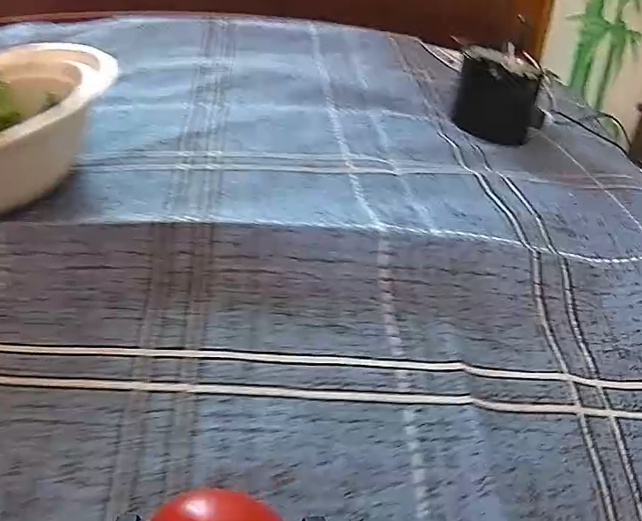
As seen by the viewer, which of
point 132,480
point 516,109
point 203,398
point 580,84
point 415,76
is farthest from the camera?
point 580,84

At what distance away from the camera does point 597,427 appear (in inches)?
6.97

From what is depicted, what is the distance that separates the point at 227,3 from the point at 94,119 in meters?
0.404

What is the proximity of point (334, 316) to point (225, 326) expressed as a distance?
0.041m

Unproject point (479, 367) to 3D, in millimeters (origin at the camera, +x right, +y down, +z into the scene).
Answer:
(59, 36, 192)

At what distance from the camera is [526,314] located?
216mm

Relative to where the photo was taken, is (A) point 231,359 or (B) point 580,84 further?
(B) point 580,84

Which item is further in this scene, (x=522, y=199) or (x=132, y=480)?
(x=522, y=199)

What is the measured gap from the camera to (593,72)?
2.368 ft

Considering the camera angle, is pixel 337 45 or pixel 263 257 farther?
pixel 337 45

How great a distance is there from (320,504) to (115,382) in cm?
7.8

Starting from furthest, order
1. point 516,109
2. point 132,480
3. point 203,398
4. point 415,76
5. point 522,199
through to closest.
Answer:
point 415,76
point 516,109
point 522,199
point 203,398
point 132,480

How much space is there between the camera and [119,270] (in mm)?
206

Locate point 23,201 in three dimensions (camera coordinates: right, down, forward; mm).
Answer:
(-135, -34, 227)

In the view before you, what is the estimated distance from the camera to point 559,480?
0.519 feet

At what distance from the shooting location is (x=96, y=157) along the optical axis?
0.916 ft

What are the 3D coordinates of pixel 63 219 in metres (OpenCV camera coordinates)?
(-0.116, -0.023, 0.229)

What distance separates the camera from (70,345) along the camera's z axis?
17.5 cm

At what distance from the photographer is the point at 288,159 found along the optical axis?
0.293 metres

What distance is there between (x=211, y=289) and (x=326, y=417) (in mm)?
69

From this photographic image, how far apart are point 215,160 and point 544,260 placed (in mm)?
171

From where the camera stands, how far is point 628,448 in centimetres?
17.2

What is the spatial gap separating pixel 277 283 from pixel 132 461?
9.0 centimetres
